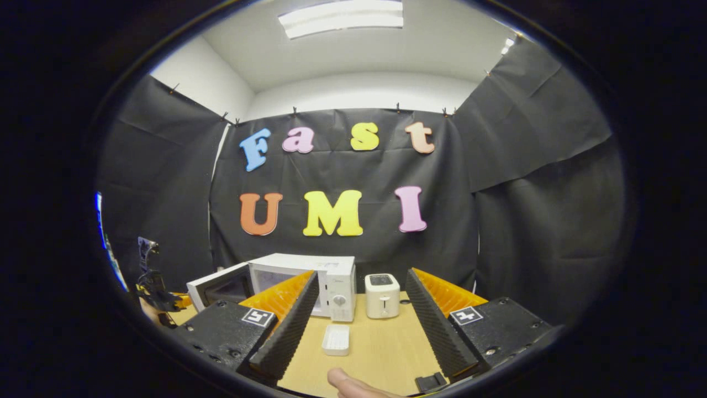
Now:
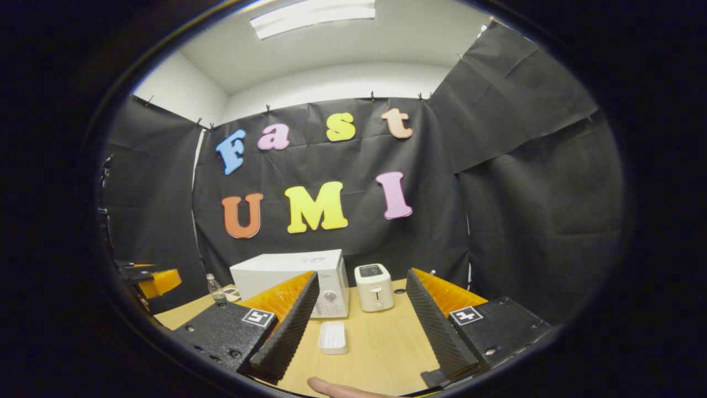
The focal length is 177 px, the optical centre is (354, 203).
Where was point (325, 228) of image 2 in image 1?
[340, 234]
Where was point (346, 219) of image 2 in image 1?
[362, 227]
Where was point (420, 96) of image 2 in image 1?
[444, 111]
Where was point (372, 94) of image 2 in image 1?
[398, 105]
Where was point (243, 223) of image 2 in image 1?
[259, 221]
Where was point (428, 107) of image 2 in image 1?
[452, 123]
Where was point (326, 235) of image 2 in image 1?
[340, 242]
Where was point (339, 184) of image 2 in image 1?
[358, 193]
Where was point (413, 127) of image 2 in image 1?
[435, 143]
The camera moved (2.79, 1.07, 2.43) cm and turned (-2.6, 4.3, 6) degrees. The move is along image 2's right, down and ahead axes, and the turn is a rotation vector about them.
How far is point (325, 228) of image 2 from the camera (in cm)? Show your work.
In image 1: (340, 234)
Lens distortion: small
Without the rotation = (340, 234) rotated by (2.6, -4.3, -6) degrees = (330, 228)
Disparity in x = 330 - 325 = 5 px, too small to triangulate
Depth ≈ 101.4 cm
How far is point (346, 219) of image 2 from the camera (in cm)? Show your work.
In image 1: (362, 227)
Lens distortion: small
Without the rotation = (362, 227) rotated by (2.6, -4.3, -6) degrees = (351, 219)
Disparity in x = 351 - 346 = 5 px, too small to triangulate
Depth ≈ 102.3 cm
